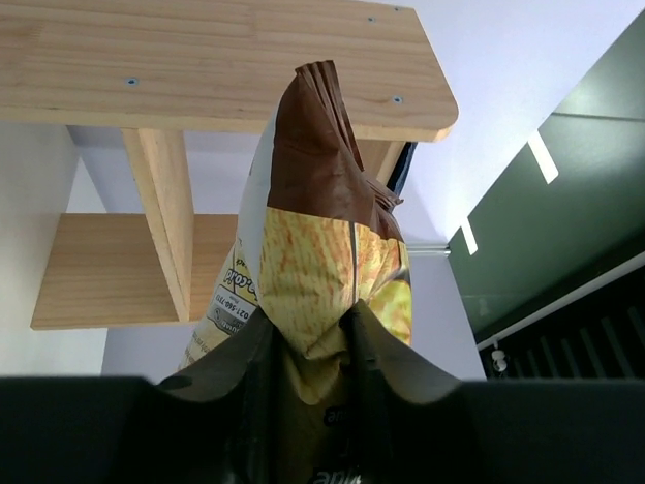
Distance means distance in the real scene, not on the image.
What distance separates point x=271, y=35 from point x=217, y=379? Round it. Tell me briefly.
=> Around 14 in.
How far away from the viewer does point x=17, y=60 sit? Round it. Tell me briefly.
=> The depth is 11 in.
Depth reading at point x=491, y=87? Round it. Tell me briefly.
=> Its depth is about 30 in.
In this picture, how far from the camera is point x=452, y=67? Round it. Tell me briefly.
=> The camera is 28 in from point x=452, y=67.
